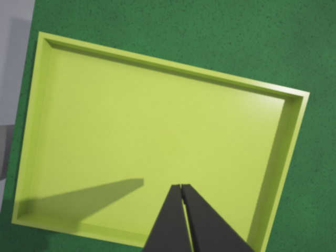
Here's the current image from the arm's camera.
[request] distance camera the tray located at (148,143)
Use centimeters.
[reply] Somewhere near 17.8 cm.
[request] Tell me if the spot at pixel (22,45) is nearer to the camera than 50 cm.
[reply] no
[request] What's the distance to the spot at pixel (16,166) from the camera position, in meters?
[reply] Somewhere near 0.181 m.
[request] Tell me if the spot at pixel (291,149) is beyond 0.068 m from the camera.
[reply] yes
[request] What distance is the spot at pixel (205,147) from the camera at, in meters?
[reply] Roughly 0.179 m.
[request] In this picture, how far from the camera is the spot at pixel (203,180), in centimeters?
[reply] It's roughly 18.2 cm from the lens.
